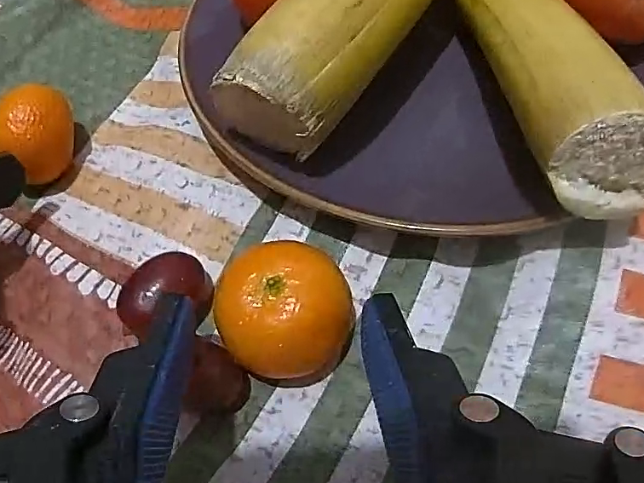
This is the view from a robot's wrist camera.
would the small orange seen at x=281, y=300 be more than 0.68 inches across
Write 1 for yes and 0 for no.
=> 1
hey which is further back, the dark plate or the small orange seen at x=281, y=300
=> the dark plate
